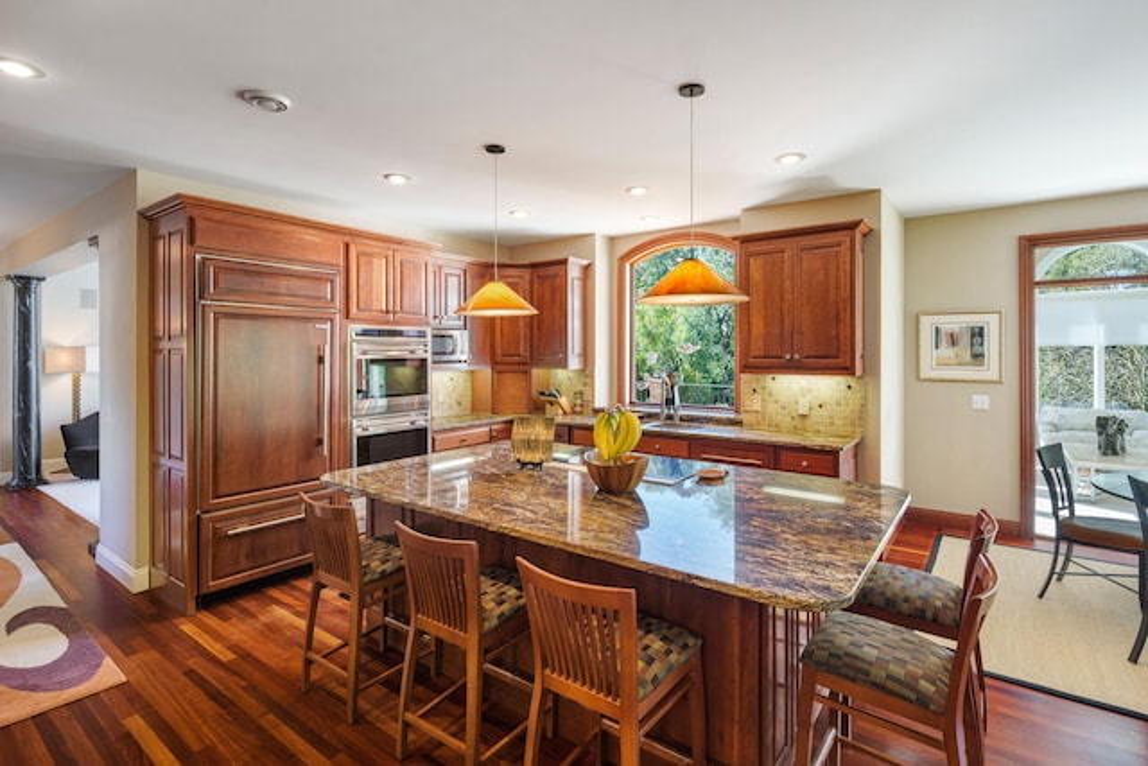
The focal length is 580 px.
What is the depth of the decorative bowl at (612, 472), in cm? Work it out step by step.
Edges: (583, 463), (648, 463)
Real size: about 27.1 cm
Size in the image = 648 - 583 = 65 px
Depth = focal length * real size / size in the image = 580 * 27.1 / 65 = 241.8 cm
